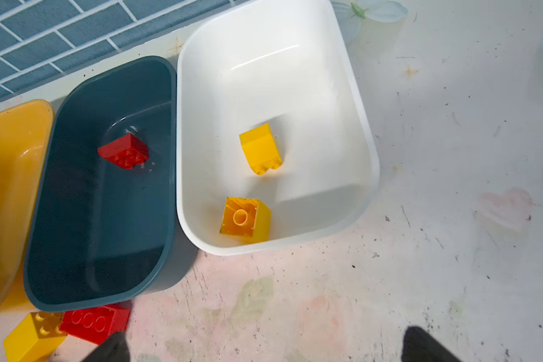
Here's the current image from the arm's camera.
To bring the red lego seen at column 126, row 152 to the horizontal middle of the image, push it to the right.
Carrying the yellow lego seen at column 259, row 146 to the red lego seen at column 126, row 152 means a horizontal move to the left in the frame.
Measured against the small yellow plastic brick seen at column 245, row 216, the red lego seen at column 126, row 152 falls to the left in the image.
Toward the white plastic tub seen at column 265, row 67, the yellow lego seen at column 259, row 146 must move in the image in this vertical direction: up.
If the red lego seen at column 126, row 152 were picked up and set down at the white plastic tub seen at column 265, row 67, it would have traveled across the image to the right.
